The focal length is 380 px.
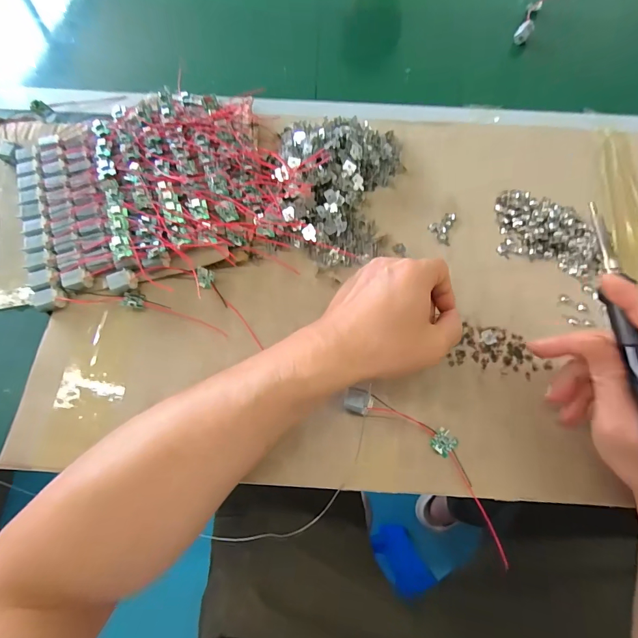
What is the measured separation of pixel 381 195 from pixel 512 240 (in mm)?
144

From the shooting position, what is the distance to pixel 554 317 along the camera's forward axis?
0.354 meters

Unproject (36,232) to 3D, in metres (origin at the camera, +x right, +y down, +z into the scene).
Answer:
(-0.271, -0.083, 0.361)

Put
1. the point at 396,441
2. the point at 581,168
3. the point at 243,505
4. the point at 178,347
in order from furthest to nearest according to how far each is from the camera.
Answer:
the point at 581,168 → the point at 243,505 → the point at 178,347 → the point at 396,441

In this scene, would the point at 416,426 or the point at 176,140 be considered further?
the point at 176,140

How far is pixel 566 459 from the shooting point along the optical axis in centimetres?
30.3

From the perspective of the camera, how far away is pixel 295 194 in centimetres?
37.5

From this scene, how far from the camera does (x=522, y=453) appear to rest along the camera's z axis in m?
0.307

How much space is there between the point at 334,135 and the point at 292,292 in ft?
0.605

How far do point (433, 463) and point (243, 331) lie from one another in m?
0.200

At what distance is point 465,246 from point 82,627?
422mm

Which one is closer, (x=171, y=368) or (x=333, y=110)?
(x=171, y=368)

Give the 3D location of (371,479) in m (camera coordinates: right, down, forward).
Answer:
(0.042, 0.128, 0.301)

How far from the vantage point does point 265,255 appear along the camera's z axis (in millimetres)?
373

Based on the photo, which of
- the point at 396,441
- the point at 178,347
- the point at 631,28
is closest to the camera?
the point at 396,441

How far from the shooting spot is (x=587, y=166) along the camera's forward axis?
16.86 inches

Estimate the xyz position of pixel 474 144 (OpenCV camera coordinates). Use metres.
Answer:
(0.175, -0.197, 0.423)

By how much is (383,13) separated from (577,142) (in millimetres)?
934

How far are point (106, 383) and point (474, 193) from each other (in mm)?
410

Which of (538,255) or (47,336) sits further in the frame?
(538,255)

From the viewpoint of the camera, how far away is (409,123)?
43.5cm

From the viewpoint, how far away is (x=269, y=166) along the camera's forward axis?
1.288 feet

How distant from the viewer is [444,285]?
0.305 meters
